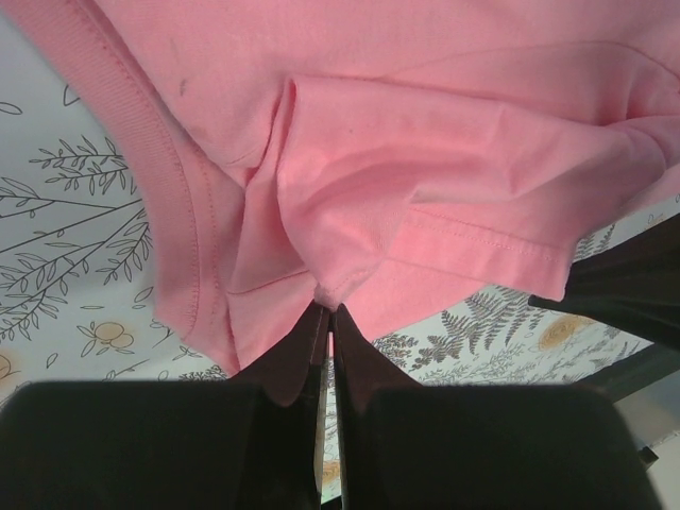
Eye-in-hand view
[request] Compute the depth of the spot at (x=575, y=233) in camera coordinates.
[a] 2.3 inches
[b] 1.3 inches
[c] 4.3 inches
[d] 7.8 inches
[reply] d
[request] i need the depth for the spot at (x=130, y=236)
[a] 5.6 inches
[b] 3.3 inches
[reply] a
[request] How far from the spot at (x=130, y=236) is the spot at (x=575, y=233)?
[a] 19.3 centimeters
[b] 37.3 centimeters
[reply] a
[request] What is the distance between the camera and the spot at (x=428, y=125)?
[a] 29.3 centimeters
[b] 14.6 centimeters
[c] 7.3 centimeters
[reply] b
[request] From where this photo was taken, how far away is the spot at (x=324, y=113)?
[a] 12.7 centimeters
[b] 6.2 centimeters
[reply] a
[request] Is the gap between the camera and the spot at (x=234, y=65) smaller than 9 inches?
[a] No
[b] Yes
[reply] b
